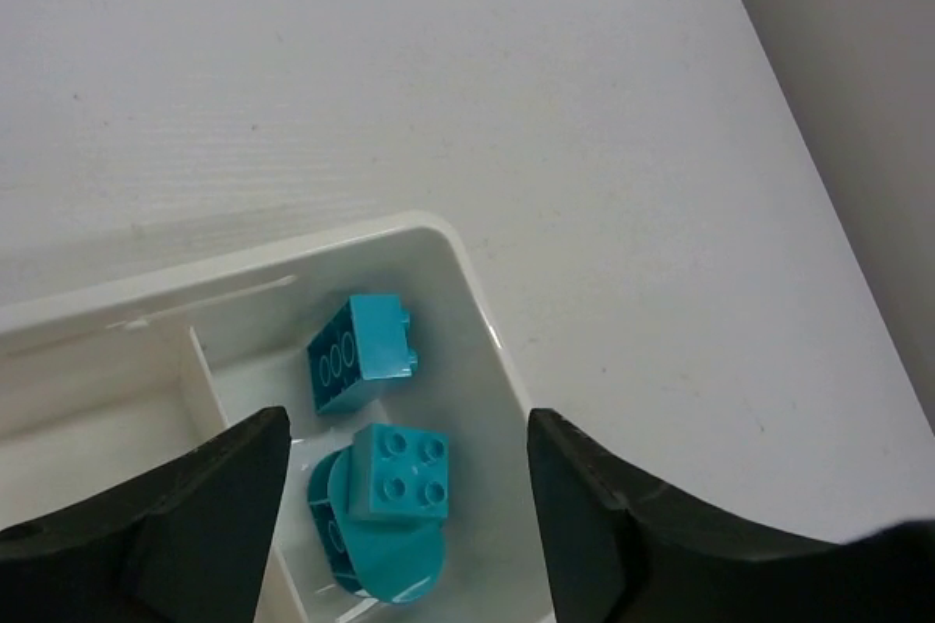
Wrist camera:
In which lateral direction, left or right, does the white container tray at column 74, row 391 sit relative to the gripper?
I'd say left.
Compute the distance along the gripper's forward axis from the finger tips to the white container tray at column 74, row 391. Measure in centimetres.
Looks like 3.8 cm.
